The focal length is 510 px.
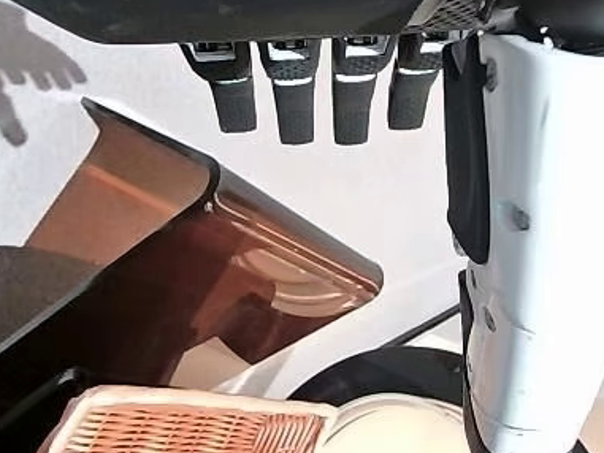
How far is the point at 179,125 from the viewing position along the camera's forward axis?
750 mm

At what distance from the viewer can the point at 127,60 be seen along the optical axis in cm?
67.7

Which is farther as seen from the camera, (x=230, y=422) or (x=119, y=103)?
(x=119, y=103)

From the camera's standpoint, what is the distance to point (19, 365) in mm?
521

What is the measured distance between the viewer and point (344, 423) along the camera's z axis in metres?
0.62

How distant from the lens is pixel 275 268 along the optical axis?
0.48 meters

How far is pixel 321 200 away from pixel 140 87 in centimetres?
41.9

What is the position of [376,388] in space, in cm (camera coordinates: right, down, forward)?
(9.3, 19.9, 65.9)

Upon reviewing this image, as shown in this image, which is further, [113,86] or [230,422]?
[113,86]

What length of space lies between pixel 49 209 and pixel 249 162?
318 millimetres

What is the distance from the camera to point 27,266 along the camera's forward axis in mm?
641

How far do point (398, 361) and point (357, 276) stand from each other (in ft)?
0.62

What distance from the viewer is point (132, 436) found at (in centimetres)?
40.9

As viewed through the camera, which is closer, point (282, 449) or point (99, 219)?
point (282, 449)

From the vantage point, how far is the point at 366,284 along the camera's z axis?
1.811 ft

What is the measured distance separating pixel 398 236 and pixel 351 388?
0.59m

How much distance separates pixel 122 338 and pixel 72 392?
11.4cm

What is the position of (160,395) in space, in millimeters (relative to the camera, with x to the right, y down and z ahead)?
(-90, 107, 348)

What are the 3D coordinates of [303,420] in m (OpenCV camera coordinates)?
(0.002, 0.174, 0.488)

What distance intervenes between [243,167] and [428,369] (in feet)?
1.39

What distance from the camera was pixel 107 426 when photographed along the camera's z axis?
0.39 meters
